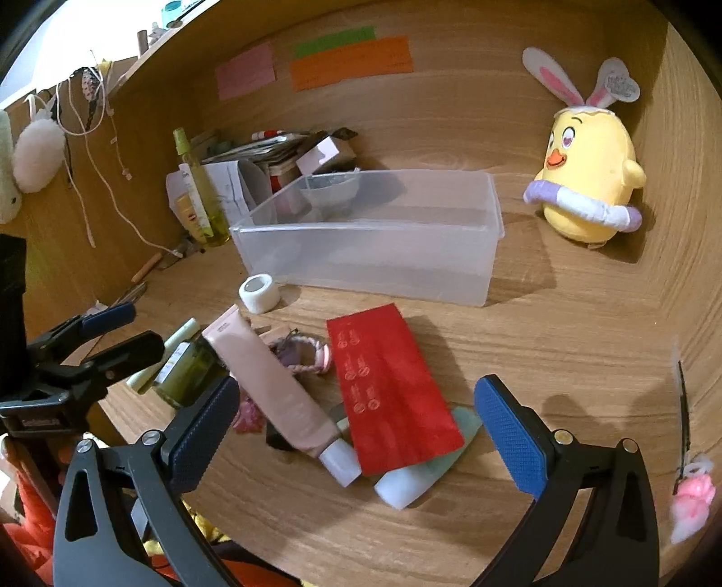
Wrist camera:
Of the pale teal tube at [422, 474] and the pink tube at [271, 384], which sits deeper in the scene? The more distant is the pink tube.
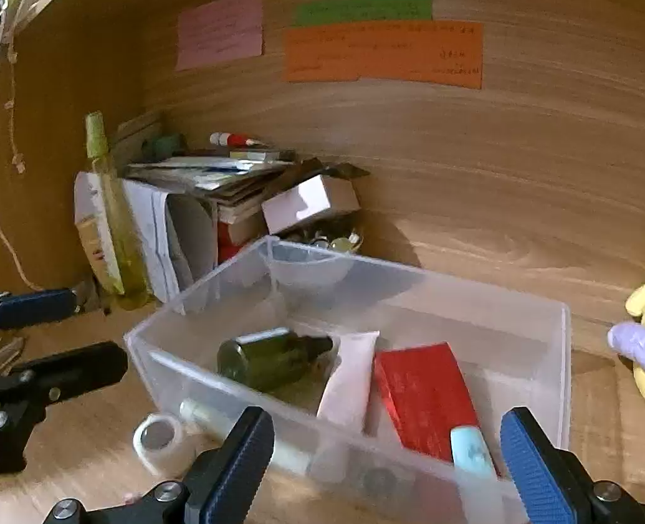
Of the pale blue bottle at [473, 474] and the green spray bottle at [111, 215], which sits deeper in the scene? The more distant is the green spray bottle.
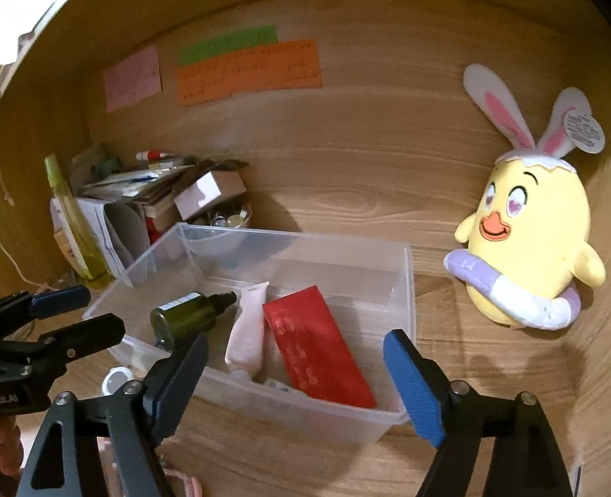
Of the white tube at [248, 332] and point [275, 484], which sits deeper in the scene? The more distant is the white tube at [248, 332].
